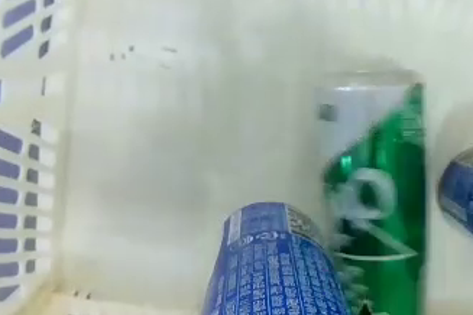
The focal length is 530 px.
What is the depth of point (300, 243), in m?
0.171
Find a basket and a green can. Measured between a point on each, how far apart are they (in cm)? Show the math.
Basket: at (77, 19), depth ≈ 25.8 cm
Green can: at (372, 111), depth ≈ 21.4 cm
Difference across the image ≈ 15.4 cm
Depth difference = 25.8 − 21.4 = 4.4 cm
Total distance = √(difference across the image² + depth difference²) = √(15.4² + 4.4²) = 16.0 cm
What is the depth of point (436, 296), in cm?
29.0
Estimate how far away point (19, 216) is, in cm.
22.8
